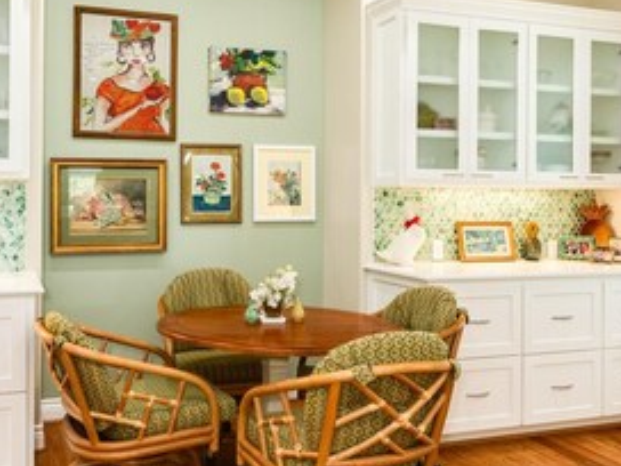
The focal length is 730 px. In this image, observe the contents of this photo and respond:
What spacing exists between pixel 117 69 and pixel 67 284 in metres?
1.27

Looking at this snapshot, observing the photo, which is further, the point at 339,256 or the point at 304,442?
the point at 339,256

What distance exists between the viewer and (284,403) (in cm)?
239

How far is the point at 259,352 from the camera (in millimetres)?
2769

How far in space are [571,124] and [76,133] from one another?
2976mm

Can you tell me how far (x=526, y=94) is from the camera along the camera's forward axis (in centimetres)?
443

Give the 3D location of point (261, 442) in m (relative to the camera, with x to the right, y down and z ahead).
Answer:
(-0.18, 0.72, 2.53)

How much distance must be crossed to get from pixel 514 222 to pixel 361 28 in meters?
1.61

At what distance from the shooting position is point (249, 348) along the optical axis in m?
2.80

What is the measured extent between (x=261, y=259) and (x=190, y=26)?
1.49m

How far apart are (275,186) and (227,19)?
107 cm

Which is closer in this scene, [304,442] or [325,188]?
[304,442]

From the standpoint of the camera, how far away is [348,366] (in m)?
2.25

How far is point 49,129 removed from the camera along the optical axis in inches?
155

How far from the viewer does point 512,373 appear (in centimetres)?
411

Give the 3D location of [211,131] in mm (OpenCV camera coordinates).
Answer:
(-614, -622, 4351)

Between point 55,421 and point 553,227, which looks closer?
point 55,421

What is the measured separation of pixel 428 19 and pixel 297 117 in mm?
1008

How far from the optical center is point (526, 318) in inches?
162

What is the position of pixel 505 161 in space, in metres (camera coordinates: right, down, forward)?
(1.13, -0.43, 4.43)

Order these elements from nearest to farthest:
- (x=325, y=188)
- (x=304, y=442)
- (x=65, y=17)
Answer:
(x=304, y=442) → (x=65, y=17) → (x=325, y=188)

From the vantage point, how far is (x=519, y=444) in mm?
4157

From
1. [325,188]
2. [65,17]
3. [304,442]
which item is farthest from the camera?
[325,188]
